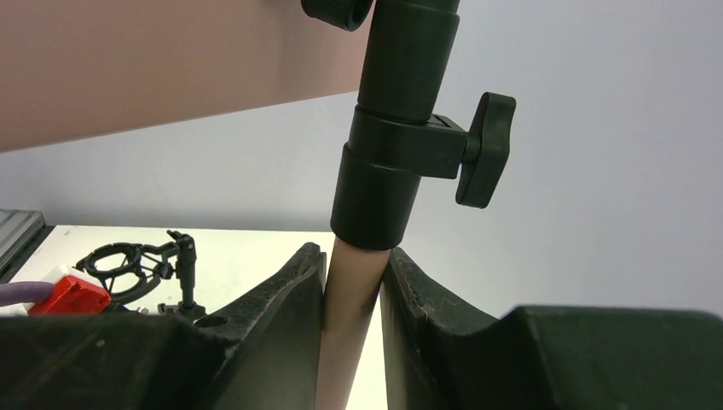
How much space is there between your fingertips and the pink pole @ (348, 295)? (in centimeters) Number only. 3.5
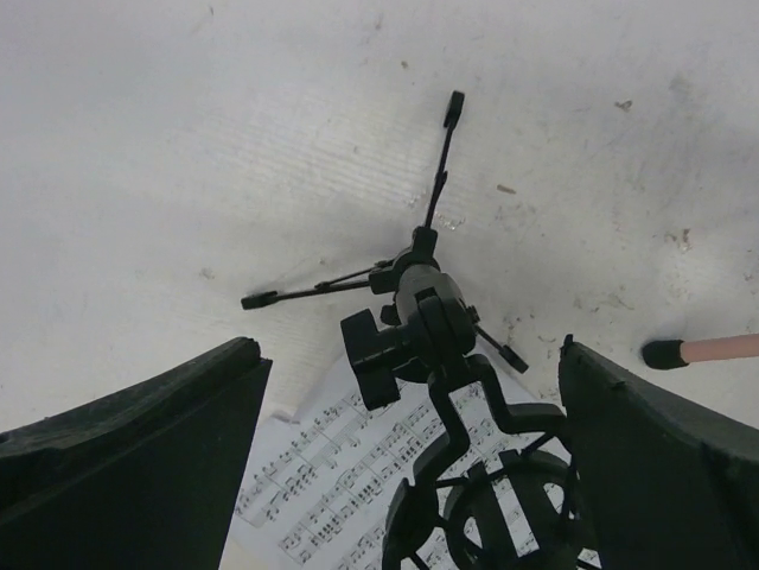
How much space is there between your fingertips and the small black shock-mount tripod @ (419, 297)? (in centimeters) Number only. 1.7
